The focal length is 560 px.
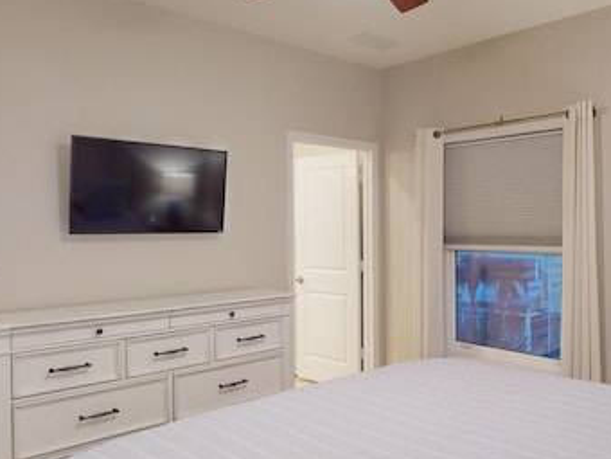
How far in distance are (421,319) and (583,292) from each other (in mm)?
1287

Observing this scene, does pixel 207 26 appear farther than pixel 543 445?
Yes

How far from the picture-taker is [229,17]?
11.7 feet

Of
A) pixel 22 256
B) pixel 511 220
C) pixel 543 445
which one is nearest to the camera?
pixel 543 445

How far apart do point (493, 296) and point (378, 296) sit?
3.13 ft

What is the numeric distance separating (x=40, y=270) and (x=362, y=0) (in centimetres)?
224

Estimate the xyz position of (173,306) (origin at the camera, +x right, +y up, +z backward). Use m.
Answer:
(-0.67, -0.41, -3.04)

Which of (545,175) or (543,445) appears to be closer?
(543,445)

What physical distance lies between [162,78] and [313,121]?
111cm

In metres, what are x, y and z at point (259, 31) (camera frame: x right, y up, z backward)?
(-0.28, 1.28, -3.81)

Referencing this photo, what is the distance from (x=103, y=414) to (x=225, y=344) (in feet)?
2.26

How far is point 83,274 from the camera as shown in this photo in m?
3.23

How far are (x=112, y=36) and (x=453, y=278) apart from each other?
2.68 meters

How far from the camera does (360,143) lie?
441cm

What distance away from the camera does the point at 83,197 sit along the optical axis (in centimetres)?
316

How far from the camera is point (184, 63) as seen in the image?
3.58 metres

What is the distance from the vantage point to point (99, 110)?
3282 millimetres

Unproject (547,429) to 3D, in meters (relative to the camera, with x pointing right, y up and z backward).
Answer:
(0.74, -0.61, -1.62)

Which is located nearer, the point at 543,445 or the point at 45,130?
the point at 543,445

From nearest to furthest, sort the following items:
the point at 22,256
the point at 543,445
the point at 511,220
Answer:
the point at 543,445, the point at 22,256, the point at 511,220

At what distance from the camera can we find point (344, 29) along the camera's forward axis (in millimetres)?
3692

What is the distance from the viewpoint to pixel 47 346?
2.67 m

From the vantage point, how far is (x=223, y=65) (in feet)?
12.3
